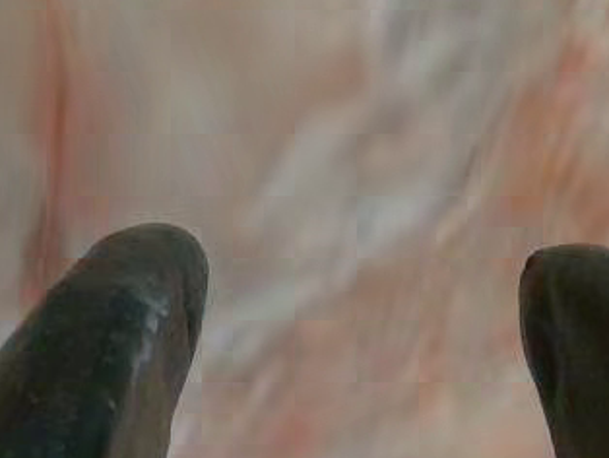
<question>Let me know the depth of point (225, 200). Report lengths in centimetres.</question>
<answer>~25.2 cm.</answer>
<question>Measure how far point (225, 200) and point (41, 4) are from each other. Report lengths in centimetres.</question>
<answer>~9.1 cm.</answer>
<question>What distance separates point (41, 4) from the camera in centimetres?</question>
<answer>~18.1 cm.</answer>
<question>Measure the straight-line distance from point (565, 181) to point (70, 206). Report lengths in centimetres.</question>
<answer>~17.1 cm.</answer>
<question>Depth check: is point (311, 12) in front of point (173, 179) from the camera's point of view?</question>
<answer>Yes.</answer>
